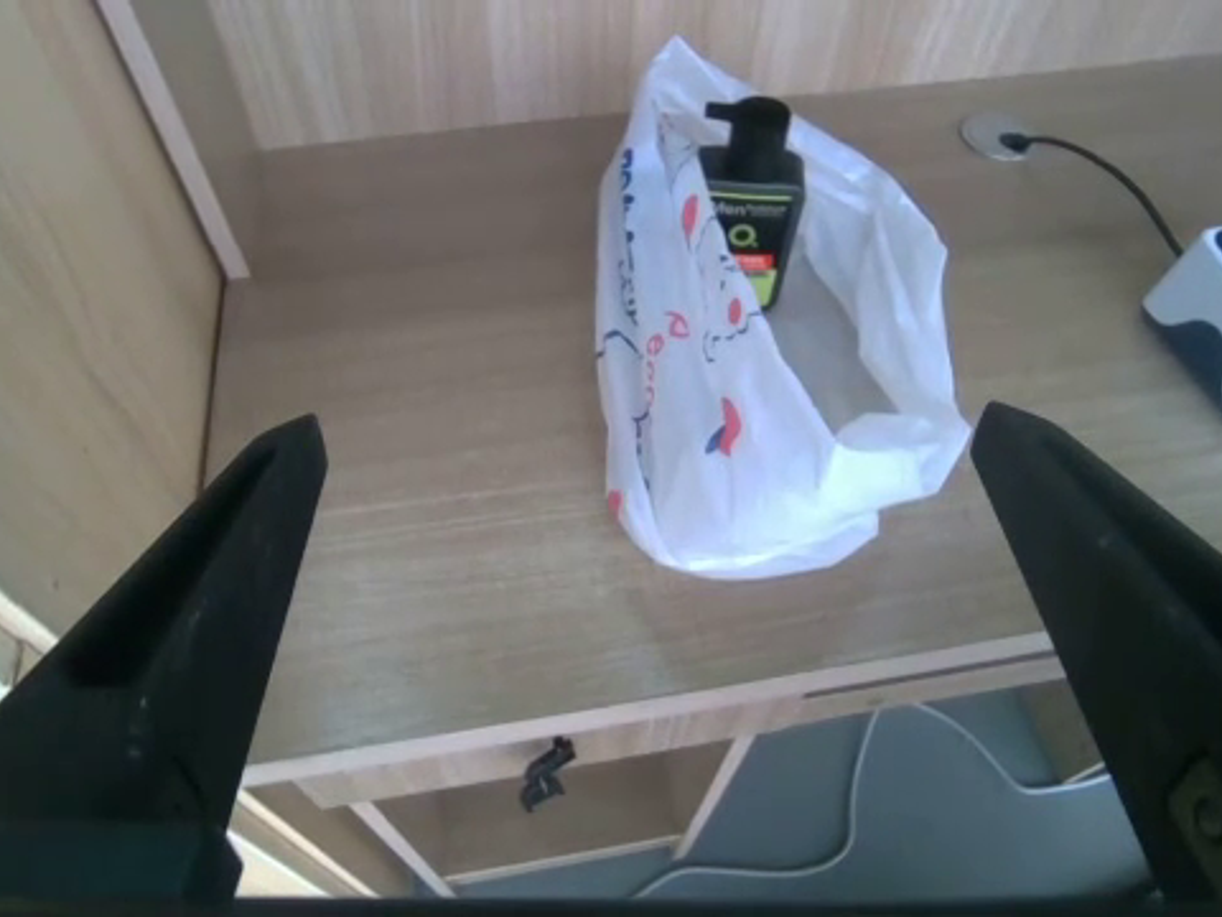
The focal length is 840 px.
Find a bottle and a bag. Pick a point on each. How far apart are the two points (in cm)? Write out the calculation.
Bottle: pixel (752, 169), depth ≈ 44.4 cm
Bag: pixel (775, 441), depth ≈ 32.5 cm
Gap across the image ≈ 15.1 cm
Depth gap = 44.4 - 32.5 = 11.9 cm
Total distance = √(gap across the image² + depth gap²) = √(15.1² + 11.9²) = 19.2 cm
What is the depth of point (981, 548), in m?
0.434
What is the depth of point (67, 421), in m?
0.334
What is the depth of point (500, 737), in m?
0.390
